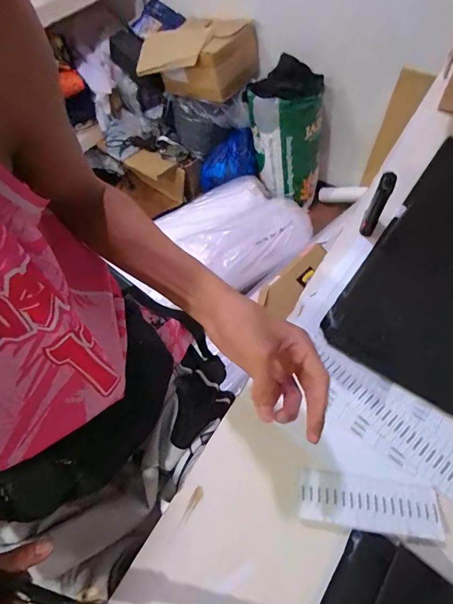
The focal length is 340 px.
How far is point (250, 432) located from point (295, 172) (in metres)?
1.359

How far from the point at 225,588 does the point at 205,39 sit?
164.4 cm

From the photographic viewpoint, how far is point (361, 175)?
1516mm

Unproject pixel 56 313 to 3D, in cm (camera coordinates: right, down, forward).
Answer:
(-12.3, 0.8, 24.3)

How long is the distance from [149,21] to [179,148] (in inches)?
20.37

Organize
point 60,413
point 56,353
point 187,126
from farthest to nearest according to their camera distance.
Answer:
1. point 187,126
2. point 60,413
3. point 56,353

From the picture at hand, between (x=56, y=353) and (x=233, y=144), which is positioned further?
(x=233, y=144)

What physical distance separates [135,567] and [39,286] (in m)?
0.286

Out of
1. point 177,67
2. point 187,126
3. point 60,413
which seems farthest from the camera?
point 187,126

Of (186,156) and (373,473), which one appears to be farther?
(186,156)

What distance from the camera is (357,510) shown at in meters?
0.327

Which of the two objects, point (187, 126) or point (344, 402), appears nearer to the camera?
point (344, 402)

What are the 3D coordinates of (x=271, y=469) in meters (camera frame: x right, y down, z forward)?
(0.051, 0.190, 0.379)

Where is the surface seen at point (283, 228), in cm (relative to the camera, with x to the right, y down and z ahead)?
(23.4, -30.2, 137.6)

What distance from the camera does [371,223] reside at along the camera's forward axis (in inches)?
19.17

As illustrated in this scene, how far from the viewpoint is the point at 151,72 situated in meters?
1.376

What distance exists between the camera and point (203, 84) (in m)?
1.352

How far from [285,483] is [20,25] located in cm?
44.8

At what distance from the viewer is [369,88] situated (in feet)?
4.121

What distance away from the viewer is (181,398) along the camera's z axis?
43.1cm

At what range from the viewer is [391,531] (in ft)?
1.042

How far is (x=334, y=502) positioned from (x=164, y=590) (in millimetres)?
180

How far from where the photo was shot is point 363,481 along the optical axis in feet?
1.127
